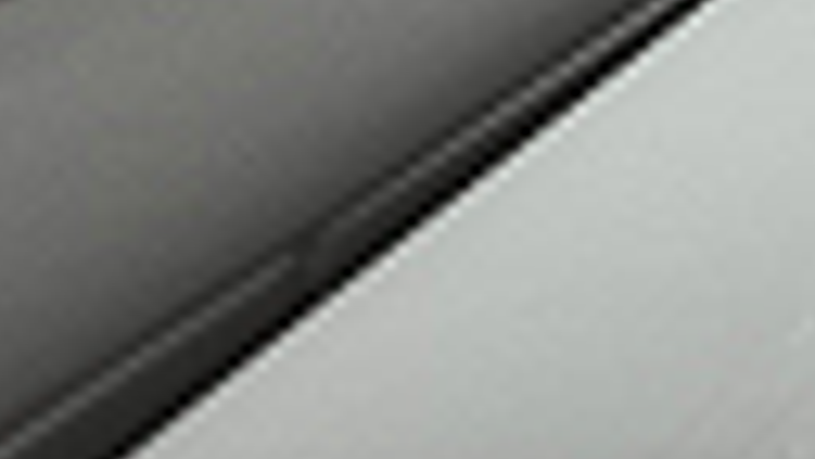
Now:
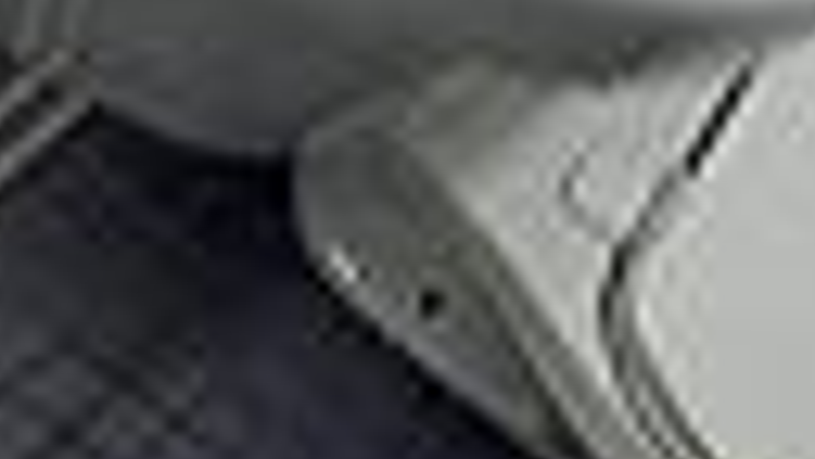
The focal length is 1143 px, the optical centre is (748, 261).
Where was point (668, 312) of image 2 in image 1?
out of view
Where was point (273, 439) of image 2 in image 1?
out of view
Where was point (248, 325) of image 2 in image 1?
out of view
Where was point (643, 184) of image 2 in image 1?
out of view
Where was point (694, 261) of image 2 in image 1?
out of view
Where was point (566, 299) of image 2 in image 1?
out of view
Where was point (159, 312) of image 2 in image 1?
out of view
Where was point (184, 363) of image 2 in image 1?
out of view
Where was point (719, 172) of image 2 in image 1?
out of view
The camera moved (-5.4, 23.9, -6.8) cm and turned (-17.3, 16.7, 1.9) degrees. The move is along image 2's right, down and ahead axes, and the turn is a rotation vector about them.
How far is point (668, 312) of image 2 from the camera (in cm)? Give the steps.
Match in image 1: out of view, so can't triangulate
Depth by eye ≈ 55.8 cm
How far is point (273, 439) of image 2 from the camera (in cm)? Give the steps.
Match in image 1: out of view, so can't triangulate
Depth by eye ≈ 89.4 cm
